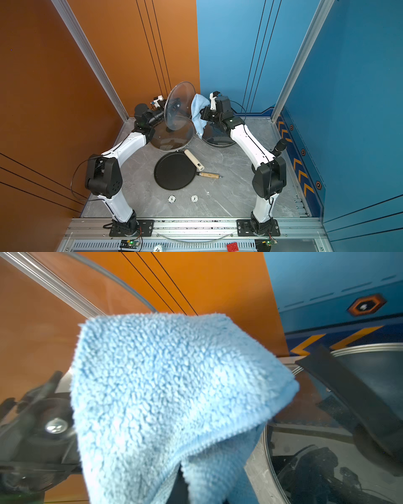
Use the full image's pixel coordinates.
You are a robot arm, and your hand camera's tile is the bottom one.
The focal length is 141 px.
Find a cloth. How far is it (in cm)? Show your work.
Pixel: (174, 382)
Opposite edges: (72, 408), (282, 408)
Size in pixels = 282 - 72 = 210 px
Physical size ≈ 8.3 cm
Depth = focal length * physical size / size in pixels = 141 * 8.3 / 210 = 5.6 cm
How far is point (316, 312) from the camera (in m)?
0.302
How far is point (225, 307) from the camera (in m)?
0.367
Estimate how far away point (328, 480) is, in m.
0.244
